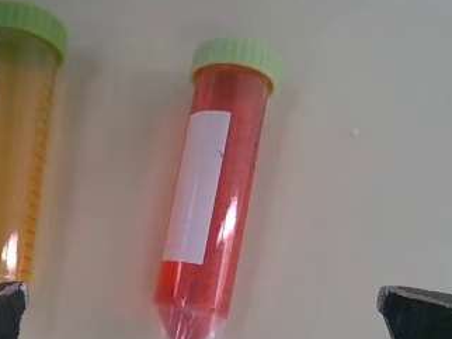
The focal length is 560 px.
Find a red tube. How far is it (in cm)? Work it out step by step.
Location: (195, 282)
Edges: (174, 202), (246, 216)
Size in pixels = √((246 − 174)² + (216 − 202)²) = 73 px
True size ≈ 2.7 cm
Depth = focal length × true size ÷ size in pixels = 560 × 2.7 ÷ 73 = 20.7 cm
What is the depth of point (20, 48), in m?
0.202
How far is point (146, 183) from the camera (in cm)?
21.9
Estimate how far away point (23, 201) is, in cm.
19.9
